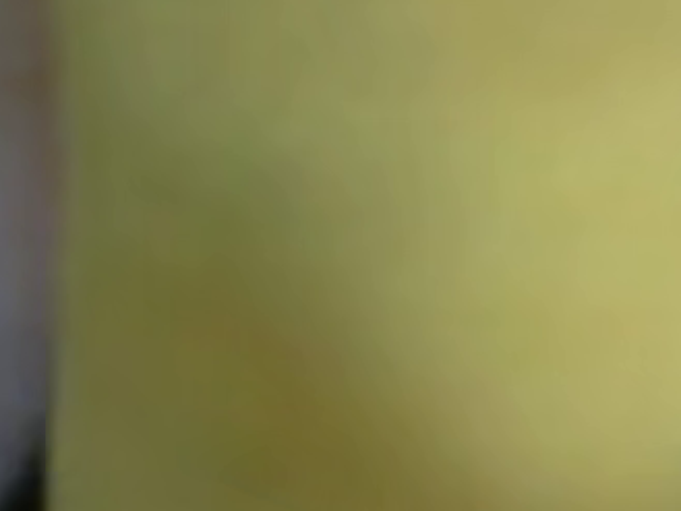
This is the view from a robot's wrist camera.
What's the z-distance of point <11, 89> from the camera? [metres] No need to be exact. It's roughly 0.10 metres from the lens.
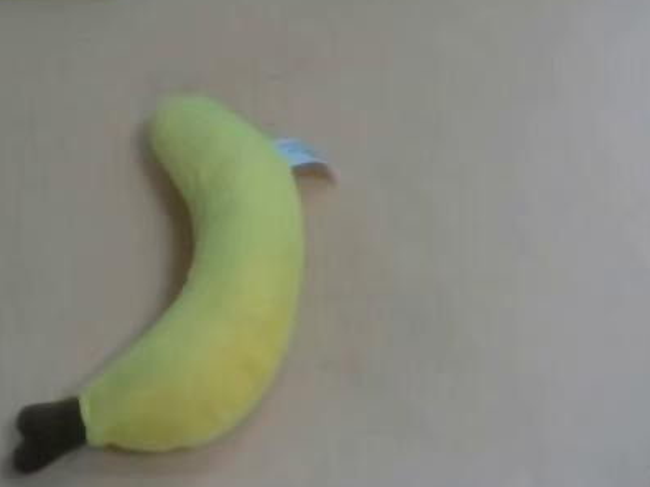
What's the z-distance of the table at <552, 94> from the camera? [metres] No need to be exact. It's roughly 0.51 metres from the lens.
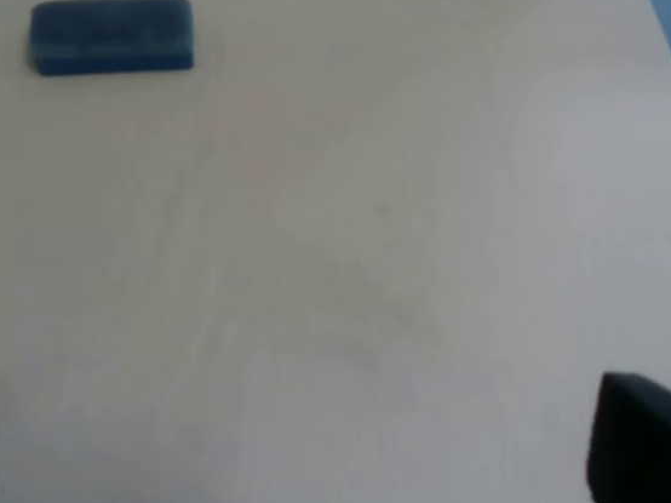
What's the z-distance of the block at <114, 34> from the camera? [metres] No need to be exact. It's roughly 0.52 metres from the lens.
